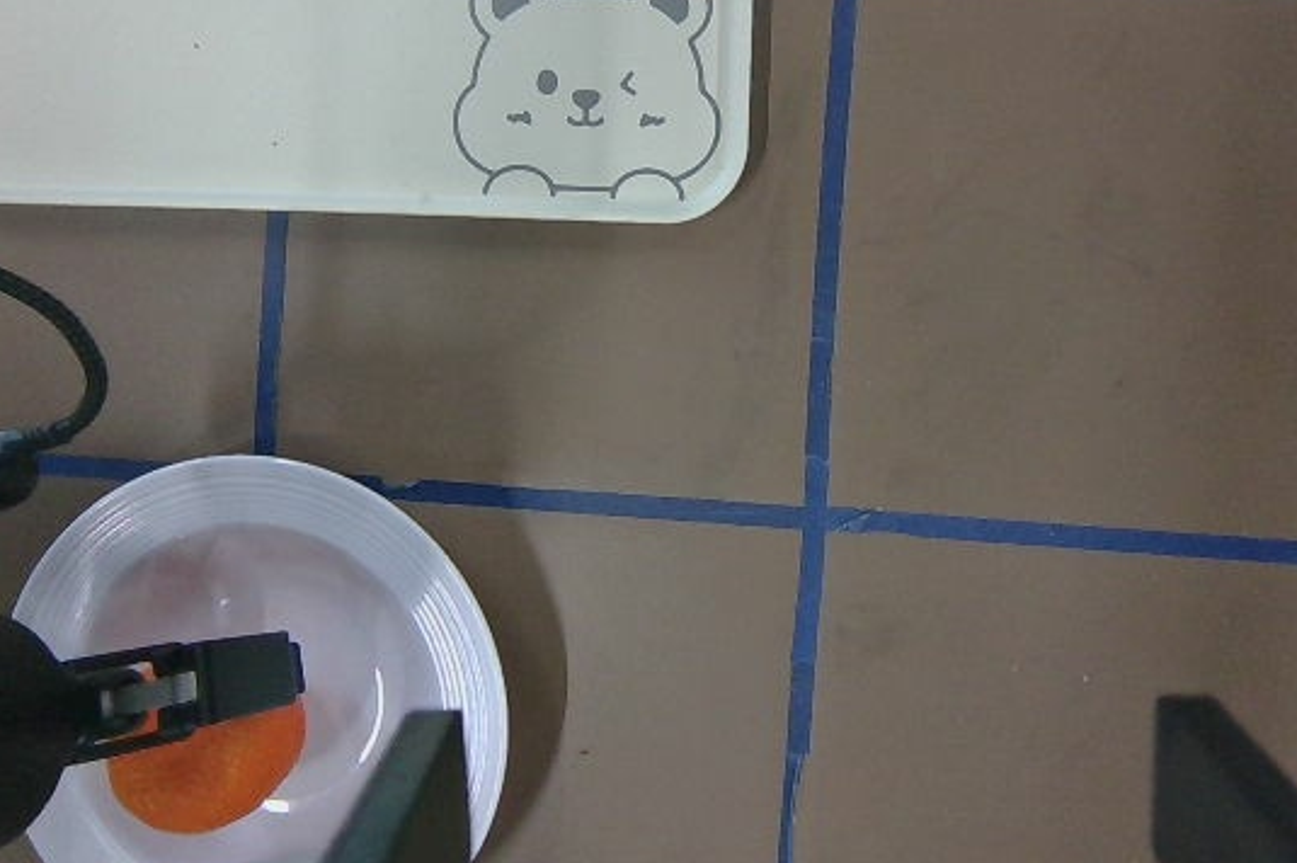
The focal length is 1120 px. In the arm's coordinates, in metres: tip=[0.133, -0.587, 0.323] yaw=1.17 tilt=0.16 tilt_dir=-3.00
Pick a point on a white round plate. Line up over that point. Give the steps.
White round plate: pixel (221, 546)
Spot straight below the gripper: (816, 490)
Offset right in the image ≈ -0.255 m
Offset up in the image ≈ -0.019 m
Image right, in the arm's axes = (cos(yaw), sin(yaw)) = (cos(1.17), sin(1.17)) = (0.390, 0.921)
Image up, in the arm's axes = (-sin(yaw), cos(yaw)) = (-0.921, 0.390)
Move = offset right × image right + offset up × image up = -0.255 × (0.390, 0.921) + (-0.019) × (-0.921, 0.390) = (-0.082, -0.242) m
Goal = tip + move = (0.133, -0.587) + (-0.082, -0.242) = (0.051, -0.829) m
Length of the move = √((-0.082)² + (-0.242)²) = 0.256 m
Lined up already (within 0.02 m)? 0.256 ≥ 0.02, so no
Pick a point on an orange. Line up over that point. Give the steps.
Orange: pixel (195, 784)
Spot straight below the gripper: (816, 490)
Offset right in the image ≈ -0.241 m
Offset up in the image ≈ -0.103 m
Image right, in the arm's axes = (cos(yaw), sin(yaw)) = (cos(1.17), sin(1.17)) = (0.390, 0.921)
Image up, in the arm's axes = (-sin(yaw), cos(yaw)) = (-0.921, 0.390)
Move = offset right × image right + offset up × image up = -0.241 × (0.390, 0.921) + (-0.103) × (-0.921, 0.390) = (0.001, -0.262) m
Goal = tip + move = (0.133, -0.587) + (0.001, -0.262) = (0.134, -0.849) m
Length of the move = √(0.001² + (-0.262)²) = 0.262 m
Lined up already (within 0.02 m)? 0.262 ≥ 0.02, so no
